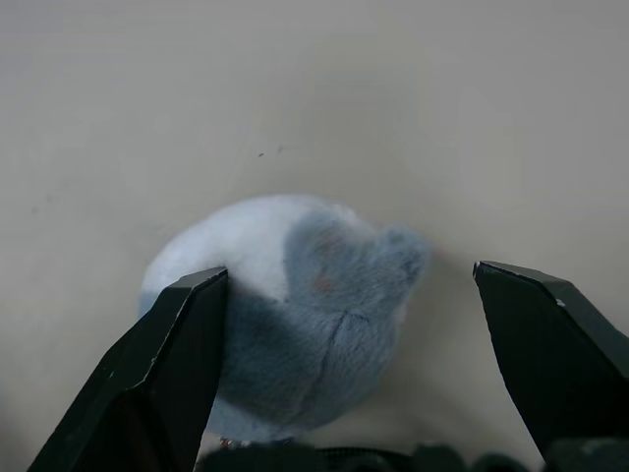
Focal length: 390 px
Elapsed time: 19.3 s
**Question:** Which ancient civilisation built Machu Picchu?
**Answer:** Machu Picchu was built by the Inca in the 15th century, so it is not strictly ancient.

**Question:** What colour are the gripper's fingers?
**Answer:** The gripper's fingers are black or very dark.

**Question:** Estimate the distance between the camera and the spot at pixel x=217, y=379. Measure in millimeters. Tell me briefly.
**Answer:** 84 mm or so.

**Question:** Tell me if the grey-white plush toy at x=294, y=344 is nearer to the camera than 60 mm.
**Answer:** Nope.

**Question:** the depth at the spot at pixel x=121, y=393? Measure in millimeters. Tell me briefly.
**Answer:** I'd say 57 mm.

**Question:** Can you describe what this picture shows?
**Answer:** A small, rounded soft toy sits on a plain pale surface, with a pair of dark gripper fingers reaching in from the bottom of the view.

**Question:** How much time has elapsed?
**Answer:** The elapsed time is 19.3 seconds.

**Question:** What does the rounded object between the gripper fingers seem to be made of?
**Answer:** Soft, fuzzy plush fabric

